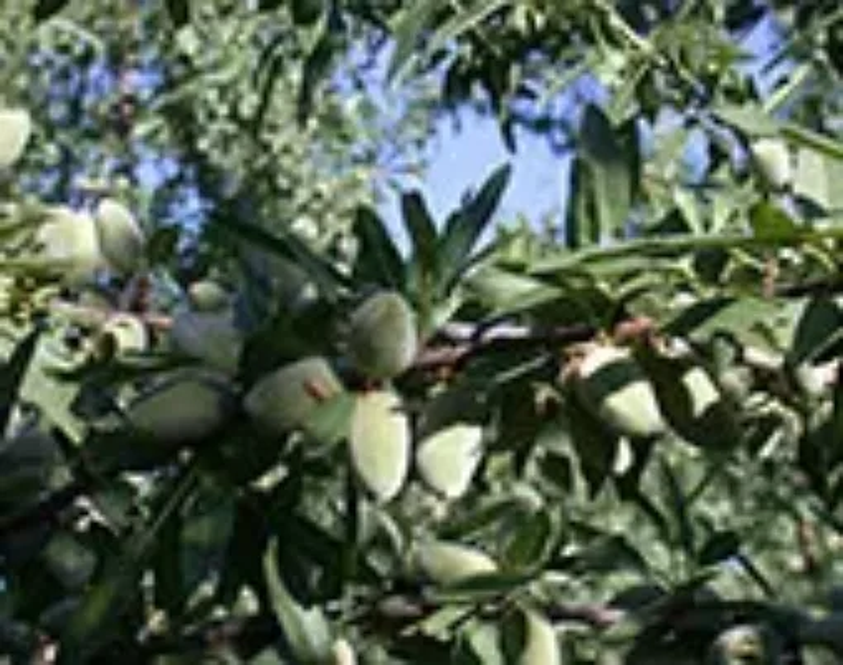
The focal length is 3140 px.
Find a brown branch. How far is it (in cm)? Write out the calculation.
Position in the image: (493, 343)
Edges: (419, 354), (595, 330)
Size in pixels = √((595 - 419)² + (354 - 330)²) = 178 px
Physical size ≈ 6.2 cm
Distance from the camera = focal length × physical size / size in pixels = 3140 × 6.2 / 178 = 109.4 cm
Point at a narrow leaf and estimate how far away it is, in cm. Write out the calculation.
Position in the image: (470, 224)
Edges: (445, 287), (504, 164)
Size in pixels = √((504 - 445)² + (287 - 164)²) = 136 px
Physical size ≈ 4.8 cm
Distance from the camera = focal length × physical size / size in pixels = 3140 × 4.8 / 136 = 110.8 cm
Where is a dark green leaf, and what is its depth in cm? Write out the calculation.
Position in the image: (605, 172)
Edges: (595, 106), (617, 235)
Size in pixels = √((617 - 595)² + (235 - 106)²) = 131 px
Physical size ≈ 4.9 cm
Distance from the camera = focal length × physical size / size in pixels = 3140 × 4.9 / 131 = 117.5 cm
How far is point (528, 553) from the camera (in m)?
1.142
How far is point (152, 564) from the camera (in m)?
1.155
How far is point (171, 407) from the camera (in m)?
1.061
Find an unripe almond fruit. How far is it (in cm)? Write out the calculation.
Position in the image: (381, 444)
Edges: (376, 391), (384, 500)
Size in pixels = √((384 - 376)² + (500 - 391)²) = 109 px
Physical size ≈ 3.7 cm
Distance from the camera = focal length × physical size / size in pixels = 3140 × 3.7 / 109 = 106.6 cm
